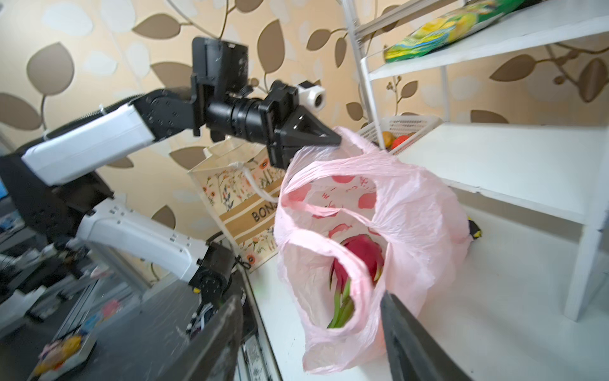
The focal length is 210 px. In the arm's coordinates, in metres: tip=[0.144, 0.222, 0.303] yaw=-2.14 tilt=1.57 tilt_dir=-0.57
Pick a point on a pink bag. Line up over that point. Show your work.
Pink bag: at (428, 233)
Going straight down, the gripper lands: below the image
Error right in the image ≈ 0.098 m
Error up in the image ≈ 0.119 m
Image right, in the arm's axes = (cos(yaw), sin(yaw)) = (cos(-2.14), sin(-2.14)) = (-0.539, -0.842)
Image up, in the arm's axes = (-sin(yaw), cos(yaw)) = (0.842, -0.539)
Move = error right · image right + error up · image up = 0.098 · (-0.539, -0.842) + 0.119 · (0.842, -0.539) = (0.047, -0.147) m
Target = tip + move = (0.144, 0.222) + (0.047, -0.147) = (0.191, 0.075) m
Distance to move = √(0.047² + (-0.147)²) = 0.154 m
Already lined up (within 0.02 m)? 0.154 ≥ 0.02, so no
